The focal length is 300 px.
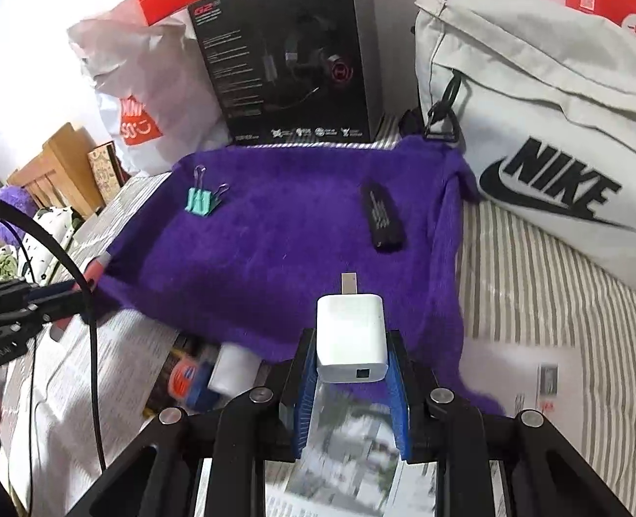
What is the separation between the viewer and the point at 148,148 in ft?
1.225

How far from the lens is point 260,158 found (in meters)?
0.324

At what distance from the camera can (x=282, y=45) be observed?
277mm

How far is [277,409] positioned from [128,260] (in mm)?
292

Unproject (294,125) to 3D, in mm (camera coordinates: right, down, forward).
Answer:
(-34, -174, 366)

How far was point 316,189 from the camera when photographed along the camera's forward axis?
30.1cm

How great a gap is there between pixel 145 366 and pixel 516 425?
0.859ft

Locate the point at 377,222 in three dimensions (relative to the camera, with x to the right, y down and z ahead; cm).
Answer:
(4.9, -3.0, 24.0)

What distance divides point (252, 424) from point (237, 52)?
15.08 inches

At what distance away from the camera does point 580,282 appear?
175 mm

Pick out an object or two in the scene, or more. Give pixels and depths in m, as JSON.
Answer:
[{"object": "white USB charger", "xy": [351, 338], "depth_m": 0.105}, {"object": "Nike bag", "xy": [570, 139], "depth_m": 0.141}]

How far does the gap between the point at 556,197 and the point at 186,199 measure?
0.386m

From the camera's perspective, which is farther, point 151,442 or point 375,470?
point 375,470

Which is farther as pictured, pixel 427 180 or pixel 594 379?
pixel 427 180

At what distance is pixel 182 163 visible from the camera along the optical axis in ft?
1.159

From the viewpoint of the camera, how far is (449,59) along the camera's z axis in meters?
0.186

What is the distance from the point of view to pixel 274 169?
322mm

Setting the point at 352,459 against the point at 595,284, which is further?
the point at 595,284
